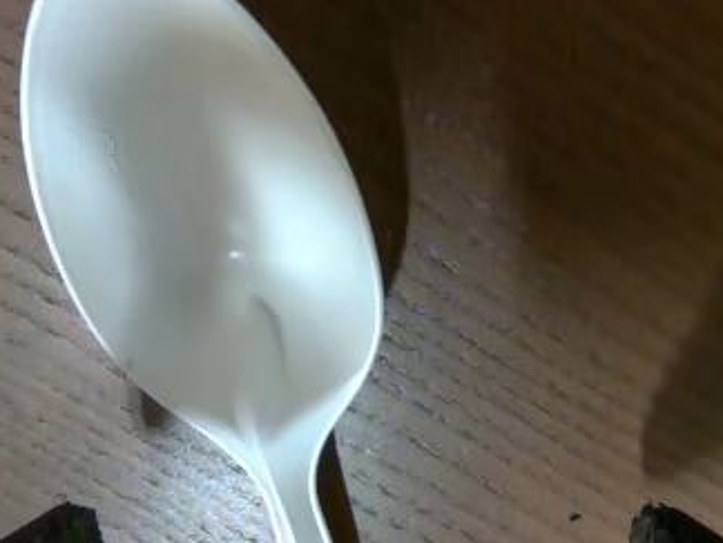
[request] What's the camera depth reading for the spot at column 409, row 148? Round it.
[reply] 9 centimeters.
[request] Is the spot at column 259, row 99 further back in the scene than the spot at column 21, row 439? Reply YES or NO.
[reply] NO.
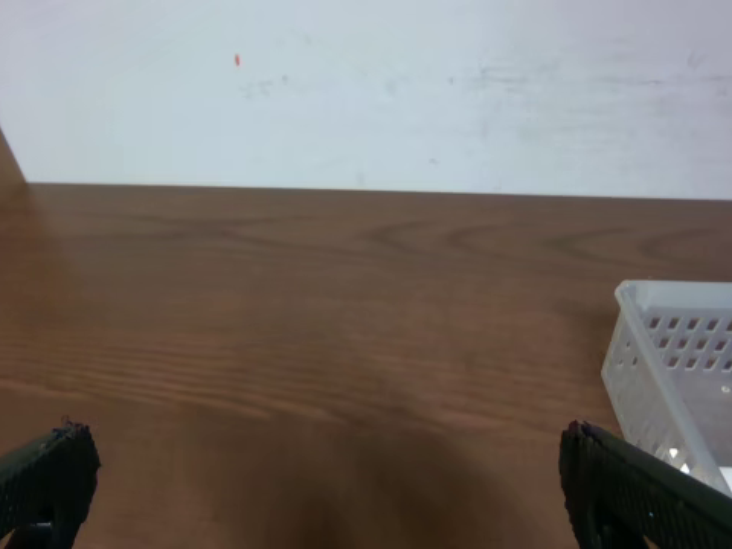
[request] What's the camera depth reading for the spot at column 31, row 420? Round it.
[reply] 38 centimeters.
[request] Is the spot at column 500, row 314 further back in the scene than the spot at column 151, row 154? Reply YES or NO.
[reply] NO.
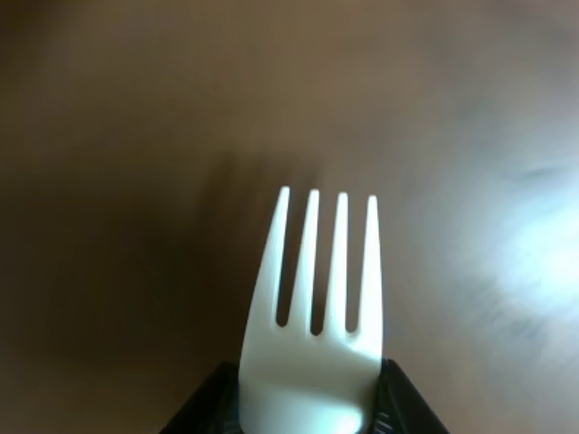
[request] What's the camera depth reading for the spot at column 462, row 395? Round it.
[reply] 11 centimeters.
